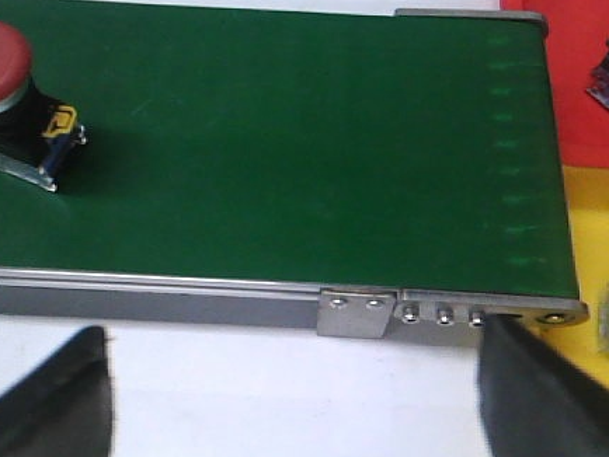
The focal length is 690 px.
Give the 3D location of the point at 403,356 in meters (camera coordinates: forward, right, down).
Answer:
(0.355, 0.050, 0.064)

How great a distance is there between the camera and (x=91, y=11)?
0.35m

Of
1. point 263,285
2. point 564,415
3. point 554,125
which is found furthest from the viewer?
point 554,125

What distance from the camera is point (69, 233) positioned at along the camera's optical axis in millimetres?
304

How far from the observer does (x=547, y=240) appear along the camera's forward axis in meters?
0.31

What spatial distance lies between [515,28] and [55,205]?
0.24 m

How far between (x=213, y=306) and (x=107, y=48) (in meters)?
0.14

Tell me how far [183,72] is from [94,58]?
4.5cm

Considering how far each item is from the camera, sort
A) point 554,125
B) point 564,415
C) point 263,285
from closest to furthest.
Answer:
point 564,415, point 263,285, point 554,125

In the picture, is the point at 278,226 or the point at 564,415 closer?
the point at 564,415

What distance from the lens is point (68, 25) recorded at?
1.133 ft

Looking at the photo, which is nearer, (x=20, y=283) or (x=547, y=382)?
(x=547, y=382)

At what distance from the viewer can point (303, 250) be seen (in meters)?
0.30

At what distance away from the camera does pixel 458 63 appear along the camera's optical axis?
1.122 feet

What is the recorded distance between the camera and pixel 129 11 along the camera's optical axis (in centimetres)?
34.9

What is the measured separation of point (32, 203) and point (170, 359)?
0.341ft

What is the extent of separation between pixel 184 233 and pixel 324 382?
0.11m

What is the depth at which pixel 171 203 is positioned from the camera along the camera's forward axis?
310 millimetres

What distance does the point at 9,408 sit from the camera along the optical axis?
8.6 cm

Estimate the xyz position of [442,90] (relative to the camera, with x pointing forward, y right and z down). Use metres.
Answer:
(0.336, 0.067, -0.068)

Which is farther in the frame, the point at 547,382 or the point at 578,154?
the point at 578,154

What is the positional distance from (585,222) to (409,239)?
132 mm

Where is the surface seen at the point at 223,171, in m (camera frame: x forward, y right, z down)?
(0.316, -0.037, -0.026)
